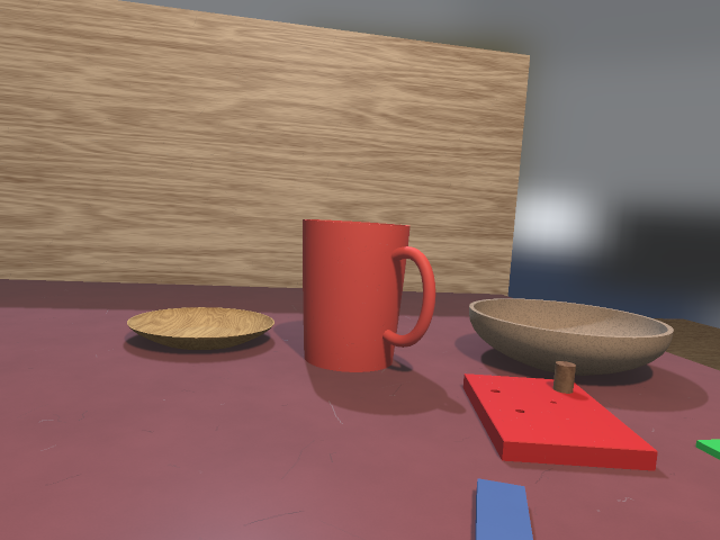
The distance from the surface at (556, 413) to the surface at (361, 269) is 175 millimetres.
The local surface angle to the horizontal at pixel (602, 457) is 90°.
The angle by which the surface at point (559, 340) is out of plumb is 7°.
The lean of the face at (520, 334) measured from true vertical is 9°.
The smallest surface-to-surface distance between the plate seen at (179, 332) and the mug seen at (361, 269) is 38 millimetres.
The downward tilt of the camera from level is 6°.
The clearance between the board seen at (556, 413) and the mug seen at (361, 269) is 43 millimetres.
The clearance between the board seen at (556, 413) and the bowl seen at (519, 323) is 19 millimetres.
